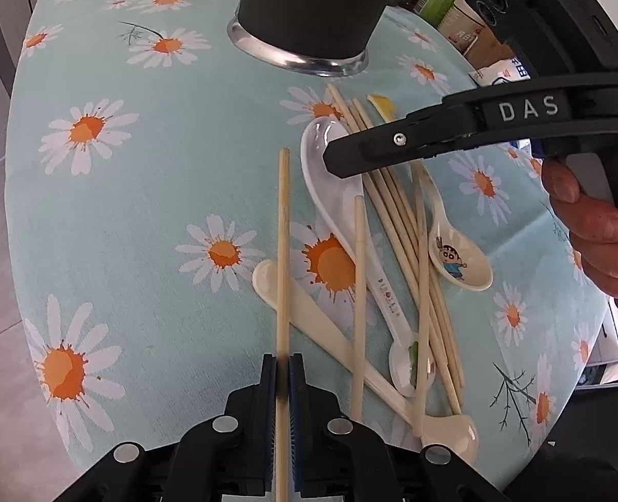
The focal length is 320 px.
Q1. Find the daisy-cloth counter. Give the pixel, then the depth in mm.
A1. (140, 231), 131 mm

Q2. What distance separates the point at (303, 323) from the camera?
A2. 136 mm.

Q3. Give the pixel coordinates of a cream spoon.
A3. (319, 318)

Q4. At which pixel can you see the cartoon spoon, and how far away, in mm?
A4. (457, 256), 176 mm

